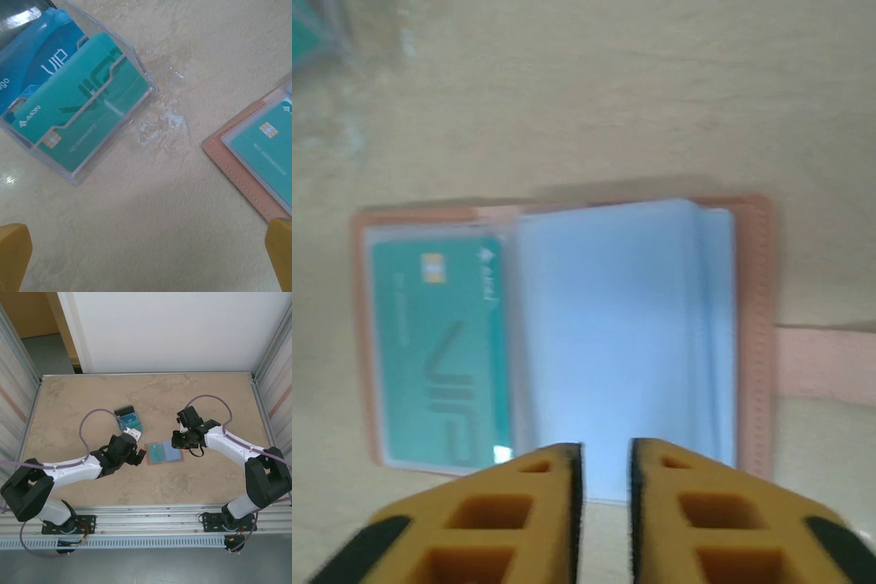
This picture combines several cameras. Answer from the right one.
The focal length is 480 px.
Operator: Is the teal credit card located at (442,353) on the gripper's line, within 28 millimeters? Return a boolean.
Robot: false
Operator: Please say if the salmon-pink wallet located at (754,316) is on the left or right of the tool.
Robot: right
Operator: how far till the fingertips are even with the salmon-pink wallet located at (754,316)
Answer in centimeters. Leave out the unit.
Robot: 6.4
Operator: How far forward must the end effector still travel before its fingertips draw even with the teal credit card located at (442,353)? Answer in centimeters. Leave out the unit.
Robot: 7.8
